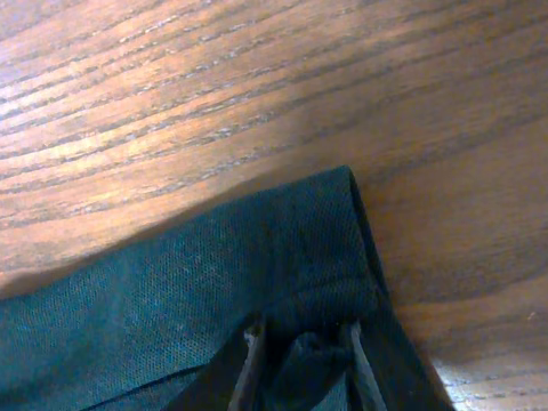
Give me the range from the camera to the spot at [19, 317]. The distance from the camera to the spot at [19, 317] is 0.133m.
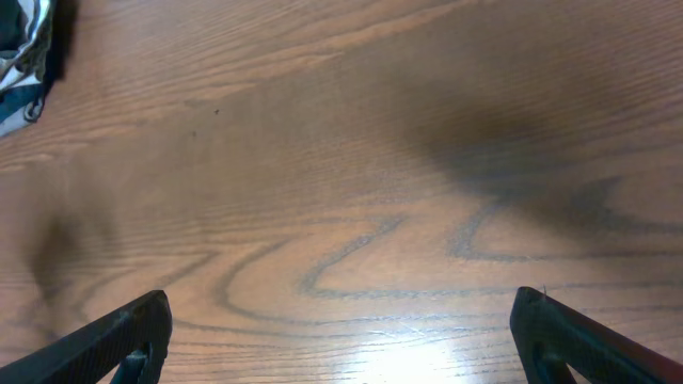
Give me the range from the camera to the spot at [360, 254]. The distance from the camera to the spot at [360, 254] is 0.303m.
